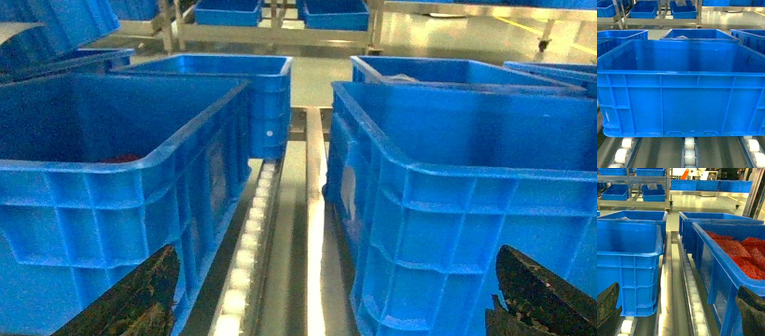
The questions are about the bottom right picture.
how far in front of the tool tip is the box @ (x=604, y=266), along the approach
A) 7.1 centimeters
B) 14.6 centimeters
B) 14.6 centimeters
Identify whether the box @ (x=604, y=266) is left or right of the gripper in the image.
A) left
B) right
A) left
